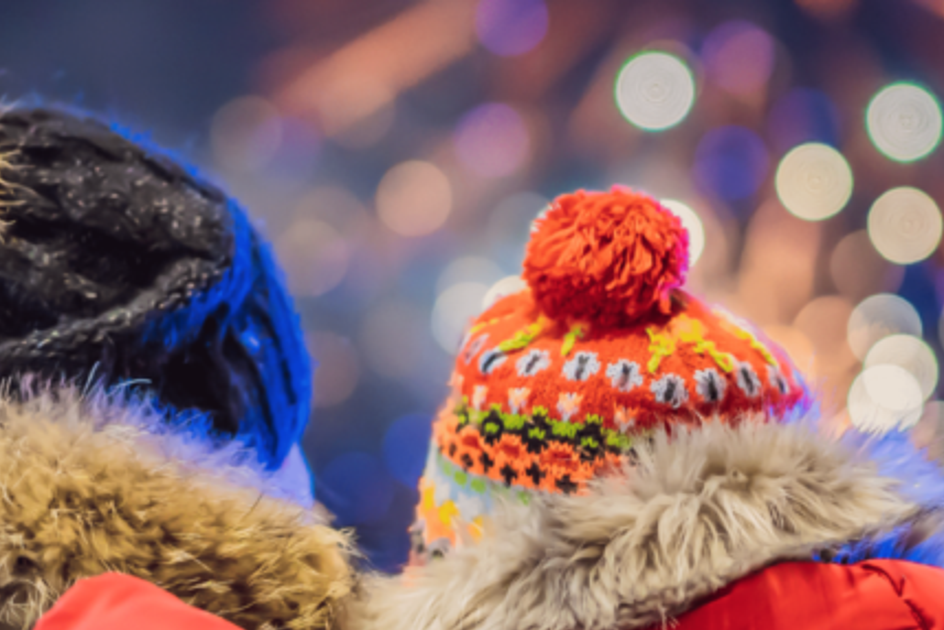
The red pom pom at 606,258 is approximately 7.2 cm in width.
In this image, the depth of the red pom pom at 606,258 is roughly 64.1 cm.
